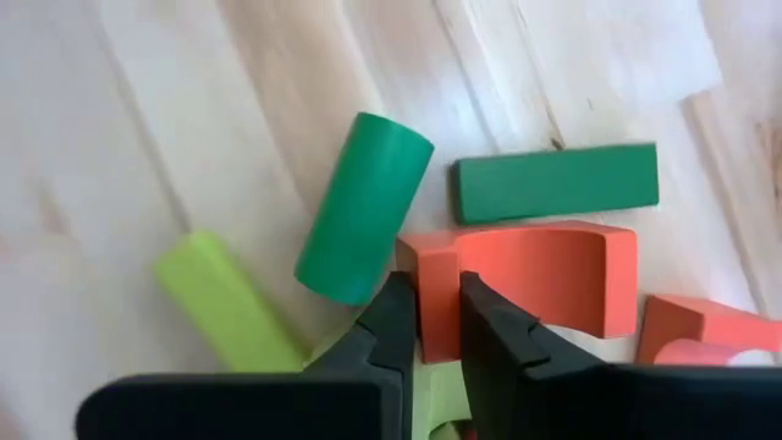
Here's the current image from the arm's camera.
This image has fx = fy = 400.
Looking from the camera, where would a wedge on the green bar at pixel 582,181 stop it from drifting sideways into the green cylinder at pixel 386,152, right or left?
left
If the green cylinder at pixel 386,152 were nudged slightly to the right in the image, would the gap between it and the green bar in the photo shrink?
yes
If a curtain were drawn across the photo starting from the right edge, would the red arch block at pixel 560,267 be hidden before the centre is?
yes
